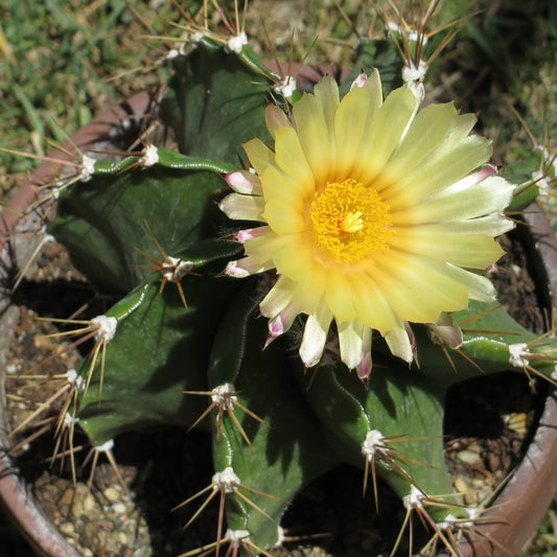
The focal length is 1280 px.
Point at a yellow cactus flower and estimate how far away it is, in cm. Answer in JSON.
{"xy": [367, 216], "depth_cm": 34.0}
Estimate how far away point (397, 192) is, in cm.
33.6
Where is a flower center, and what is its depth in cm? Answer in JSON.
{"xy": [350, 221], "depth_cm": 33.0}
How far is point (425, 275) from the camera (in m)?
0.324
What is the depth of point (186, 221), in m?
0.369
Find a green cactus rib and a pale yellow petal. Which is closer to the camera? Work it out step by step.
Green cactus rib: pixel (270, 440), depth ≈ 37.0 cm
Pale yellow petal: pixel (460, 199), depth ≈ 32.8 cm
Comparison: 32.8 < 37.0
Closer: pale yellow petal
